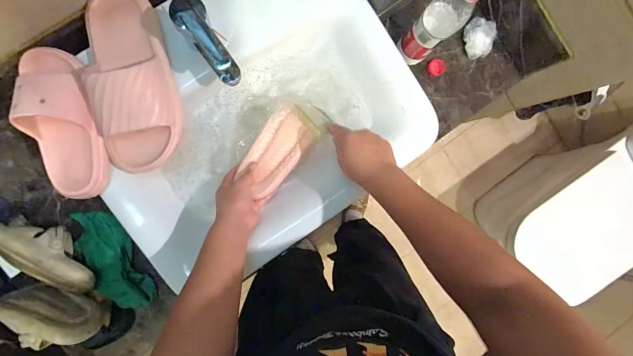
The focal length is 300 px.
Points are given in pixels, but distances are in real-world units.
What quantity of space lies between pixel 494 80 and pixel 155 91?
2.179ft

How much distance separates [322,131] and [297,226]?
181mm

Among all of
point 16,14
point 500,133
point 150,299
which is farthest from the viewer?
point 500,133

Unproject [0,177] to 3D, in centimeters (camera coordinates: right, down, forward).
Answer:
(-57.6, 0.0, 55.1)

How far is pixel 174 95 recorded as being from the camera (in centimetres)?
46.5

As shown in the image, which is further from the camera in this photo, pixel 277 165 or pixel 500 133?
pixel 500 133

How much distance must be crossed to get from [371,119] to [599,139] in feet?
4.041

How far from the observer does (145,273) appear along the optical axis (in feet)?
1.879

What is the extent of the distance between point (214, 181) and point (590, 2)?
2.315ft

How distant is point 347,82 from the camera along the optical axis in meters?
0.561

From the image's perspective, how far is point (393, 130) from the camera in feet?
1.816

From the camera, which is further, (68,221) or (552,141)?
(552,141)

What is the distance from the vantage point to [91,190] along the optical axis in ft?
1.494

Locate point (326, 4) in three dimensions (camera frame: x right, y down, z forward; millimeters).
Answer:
(17, -305, 533)

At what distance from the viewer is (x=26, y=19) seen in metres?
0.430

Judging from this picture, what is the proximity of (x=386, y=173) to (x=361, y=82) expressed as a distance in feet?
0.677

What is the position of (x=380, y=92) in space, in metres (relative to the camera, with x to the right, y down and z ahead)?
(0.116, -0.155, 0.551)

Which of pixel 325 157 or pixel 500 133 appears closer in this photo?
pixel 325 157

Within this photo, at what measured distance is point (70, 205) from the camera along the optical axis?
565 mm

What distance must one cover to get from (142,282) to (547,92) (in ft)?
2.999

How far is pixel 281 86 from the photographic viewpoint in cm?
56.1

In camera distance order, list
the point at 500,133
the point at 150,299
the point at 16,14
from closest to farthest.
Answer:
the point at 16,14, the point at 150,299, the point at 500,133

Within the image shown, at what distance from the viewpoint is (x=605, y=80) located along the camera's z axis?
1.777 ft
